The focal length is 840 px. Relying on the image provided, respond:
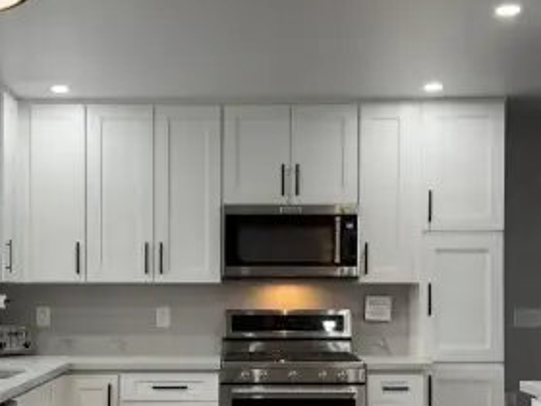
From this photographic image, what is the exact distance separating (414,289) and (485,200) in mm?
684

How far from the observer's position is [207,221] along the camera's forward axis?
4984 mm

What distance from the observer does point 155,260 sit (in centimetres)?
495

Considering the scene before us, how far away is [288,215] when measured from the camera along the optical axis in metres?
4.97

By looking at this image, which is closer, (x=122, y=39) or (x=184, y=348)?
(x=122, y=39)

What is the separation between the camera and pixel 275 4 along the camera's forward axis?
3386 millimetres

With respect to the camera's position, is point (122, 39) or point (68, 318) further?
point (68, 318)

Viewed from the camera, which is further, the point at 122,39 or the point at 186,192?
the point at 186,192

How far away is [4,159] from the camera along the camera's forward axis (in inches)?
186

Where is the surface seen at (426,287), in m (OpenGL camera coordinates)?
(0.92, -0.50, -4.96)

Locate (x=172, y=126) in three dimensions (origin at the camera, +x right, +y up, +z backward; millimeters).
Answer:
(-582, 444, -5032)

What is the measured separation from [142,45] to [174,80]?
66 cm

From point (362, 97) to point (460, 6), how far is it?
1.57m

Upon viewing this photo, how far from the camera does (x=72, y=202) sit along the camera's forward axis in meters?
4.97

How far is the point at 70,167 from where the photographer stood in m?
5.00

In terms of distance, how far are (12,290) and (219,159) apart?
1.57 metres

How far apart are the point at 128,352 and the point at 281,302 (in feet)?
3.33

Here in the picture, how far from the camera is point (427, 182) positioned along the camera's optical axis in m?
5.03

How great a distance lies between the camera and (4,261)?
468 cm

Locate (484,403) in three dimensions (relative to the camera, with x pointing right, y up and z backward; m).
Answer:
(1.26, -1.18, -4.86)

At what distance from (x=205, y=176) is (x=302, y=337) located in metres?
1.14
